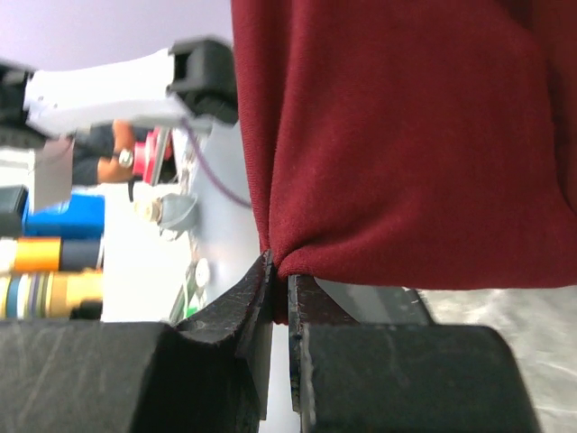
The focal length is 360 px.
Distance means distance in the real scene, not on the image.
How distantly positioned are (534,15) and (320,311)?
0.750 feet

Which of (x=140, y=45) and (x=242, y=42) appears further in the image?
(x=140, y=45)

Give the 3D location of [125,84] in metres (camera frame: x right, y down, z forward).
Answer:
(-0.199, -0.152, 0.410)

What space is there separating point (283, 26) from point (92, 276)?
3.008 meters

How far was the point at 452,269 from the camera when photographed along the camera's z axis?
162mm

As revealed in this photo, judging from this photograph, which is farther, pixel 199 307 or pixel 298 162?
pixel 199 307

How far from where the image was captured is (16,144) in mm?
459

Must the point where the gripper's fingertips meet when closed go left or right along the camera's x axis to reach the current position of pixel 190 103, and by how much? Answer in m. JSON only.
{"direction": "left", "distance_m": 0.119}

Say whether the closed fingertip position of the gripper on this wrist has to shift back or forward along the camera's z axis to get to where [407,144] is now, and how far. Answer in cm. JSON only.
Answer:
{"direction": "forward", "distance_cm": 2.2}

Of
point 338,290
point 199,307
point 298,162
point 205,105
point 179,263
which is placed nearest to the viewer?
point 298,162

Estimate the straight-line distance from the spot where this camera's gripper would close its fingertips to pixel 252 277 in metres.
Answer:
0.040

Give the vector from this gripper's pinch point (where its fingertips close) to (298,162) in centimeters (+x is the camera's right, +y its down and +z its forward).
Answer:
(0.7, -4.1, 0.7)

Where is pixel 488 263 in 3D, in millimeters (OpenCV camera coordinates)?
(92, 23, 167)

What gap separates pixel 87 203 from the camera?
111.73 inches

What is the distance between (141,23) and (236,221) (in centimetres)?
39.2

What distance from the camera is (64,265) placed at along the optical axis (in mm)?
2695

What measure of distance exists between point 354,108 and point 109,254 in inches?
109.70

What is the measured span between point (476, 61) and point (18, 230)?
118.17 inches

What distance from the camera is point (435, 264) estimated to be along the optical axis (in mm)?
159

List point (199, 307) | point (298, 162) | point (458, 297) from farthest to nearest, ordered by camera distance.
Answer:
point (199, 307) → point (458, 297) → point (298, 162)

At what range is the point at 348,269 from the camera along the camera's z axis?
0.137 m

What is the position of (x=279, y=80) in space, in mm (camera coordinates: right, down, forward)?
(-8, -64, 169)

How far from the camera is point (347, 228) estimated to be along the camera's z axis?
0.148 meters

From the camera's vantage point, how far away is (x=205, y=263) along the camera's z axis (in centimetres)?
77.8

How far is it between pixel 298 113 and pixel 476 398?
14.8cm

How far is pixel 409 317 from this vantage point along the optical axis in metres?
0.287

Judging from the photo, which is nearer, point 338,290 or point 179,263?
point 338,290
